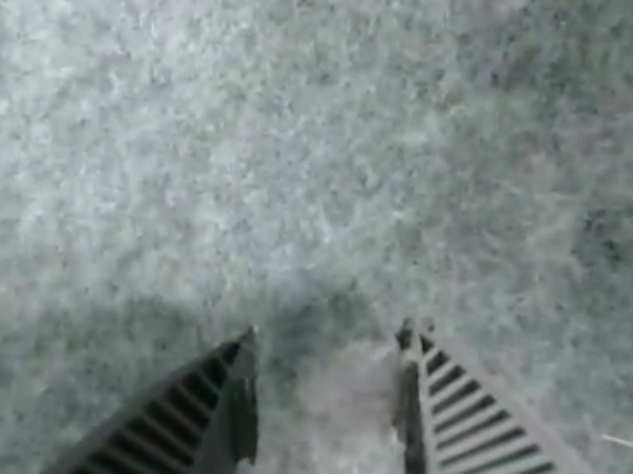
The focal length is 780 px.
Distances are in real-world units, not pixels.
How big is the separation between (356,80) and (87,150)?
5.3cm

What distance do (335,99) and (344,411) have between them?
0.06m

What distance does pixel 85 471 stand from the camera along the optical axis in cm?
9.4

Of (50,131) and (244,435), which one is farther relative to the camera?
(50,131)

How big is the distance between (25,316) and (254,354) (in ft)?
0.15

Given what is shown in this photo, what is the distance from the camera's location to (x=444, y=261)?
0.14 metres

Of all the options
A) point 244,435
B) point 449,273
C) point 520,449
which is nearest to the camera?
point 520,449

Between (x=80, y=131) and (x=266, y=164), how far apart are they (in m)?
0.04

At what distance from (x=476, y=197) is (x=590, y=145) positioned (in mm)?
22

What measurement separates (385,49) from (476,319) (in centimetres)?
5.2

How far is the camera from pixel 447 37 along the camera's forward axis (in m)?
0.14

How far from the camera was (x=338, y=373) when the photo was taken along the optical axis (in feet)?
0.46

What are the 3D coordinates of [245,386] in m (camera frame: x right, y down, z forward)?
(-0.011, 0.023, 0.118)

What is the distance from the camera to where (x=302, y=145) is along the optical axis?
0.472ft

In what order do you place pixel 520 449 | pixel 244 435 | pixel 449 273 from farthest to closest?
pixel 449 273 > pixel 244 435 > pixel 520 449

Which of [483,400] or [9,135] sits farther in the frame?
[9,135]

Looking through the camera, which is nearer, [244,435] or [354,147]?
[244,435]

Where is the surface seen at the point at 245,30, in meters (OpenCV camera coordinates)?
(-0.013, -0.039, 0.147)

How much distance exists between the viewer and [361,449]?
13.9cm

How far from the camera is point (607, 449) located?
0.13 meters

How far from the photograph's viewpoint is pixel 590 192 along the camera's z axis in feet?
0.45

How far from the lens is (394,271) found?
0.461 ft

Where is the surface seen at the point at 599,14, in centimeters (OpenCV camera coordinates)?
(5.0, -4.0, 14.0)
